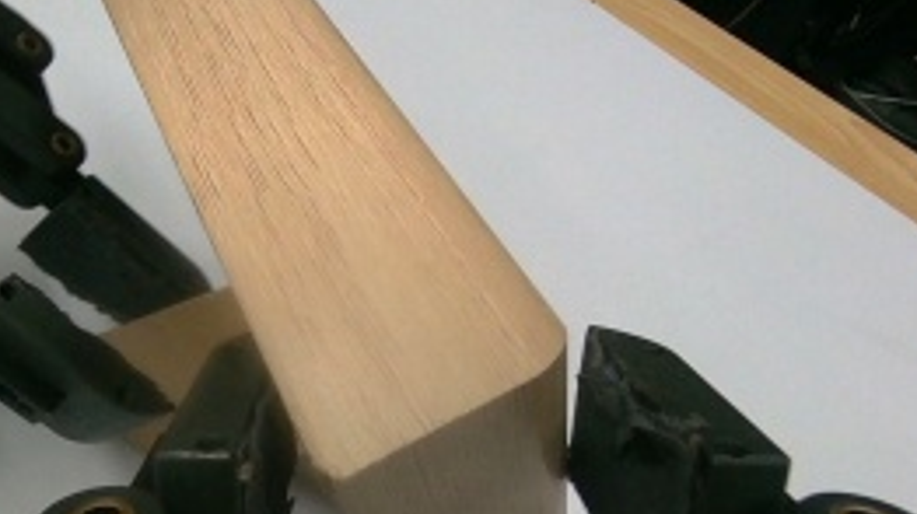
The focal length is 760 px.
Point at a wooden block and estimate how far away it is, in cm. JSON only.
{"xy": [407, 333], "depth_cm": 7.5}
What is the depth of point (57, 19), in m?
0.324
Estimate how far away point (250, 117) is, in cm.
9.3
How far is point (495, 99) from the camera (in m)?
0.326
